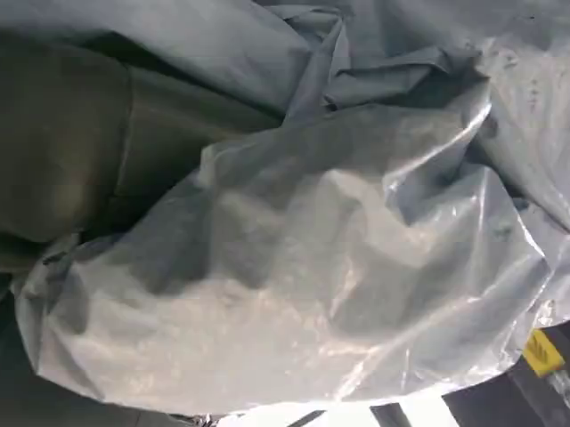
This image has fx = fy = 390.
Is the surface at x=559, y=391 more distant from the camera than 20 centimeters?
yep
Please tell me the depth of the surface at x=564, y=390 as seen from the camera. Answer in cm. Number only.
27
So how far away from us is the surface at x=548, y=368 in this picture in cm? Number only.
28
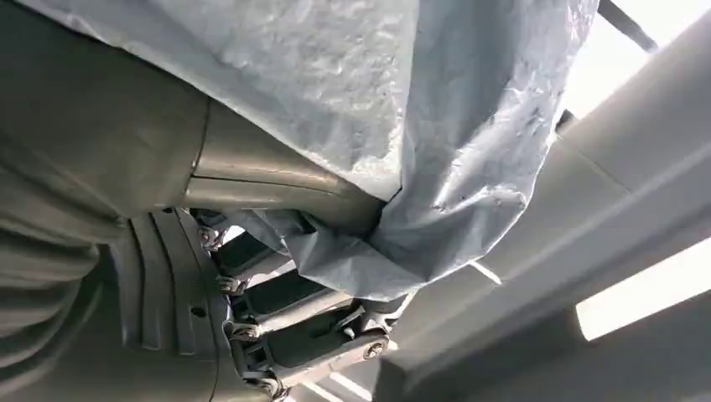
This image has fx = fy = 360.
Is the surface at x=529, y=233 more distant from the camera than 90 centimeters?
yep
Please tell me the depth of the surface at x=607, y=206 as seen from the camera. Answer in cm. Number only.
183
So how far away from us is the surface at x=674, y=117 in this picture in cm? Number only.
188
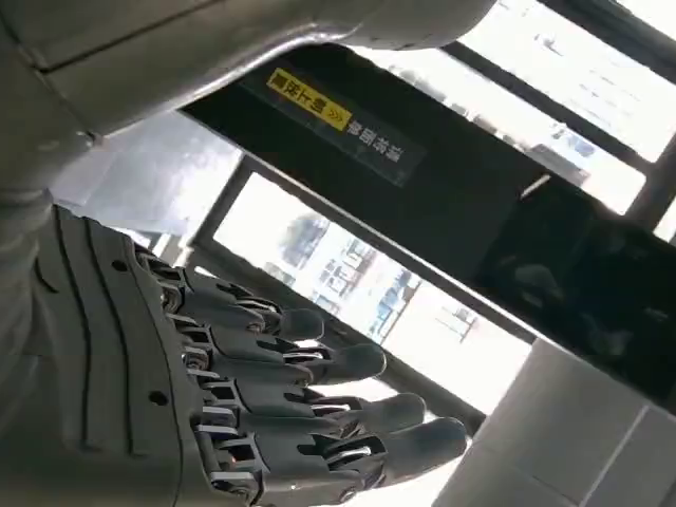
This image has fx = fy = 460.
Is the surface at x=531, y=199 more distant from the camera than 100 centimeters?
nope
Please tell me the depth of the surface at x=527, y=304 as seen from the camera. Answer in cm. Number only.
47
So how far away from us is the surface at x=265, y=262 in this picture in cm? Number only.
297
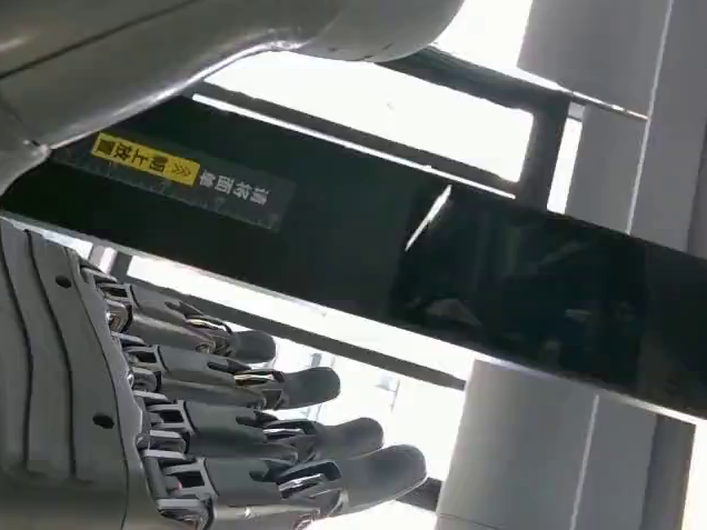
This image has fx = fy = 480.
Is the surface at x=646, y=281 more distant from the camera than 30 centimeters?
yep
Please tell me the depth of the surface at x=615, y=148 as seen from the camera. Answer in cm. Number only.
251
So how far away from us is the surface at x=635, y=71 in this picture in cm? Number only.
259
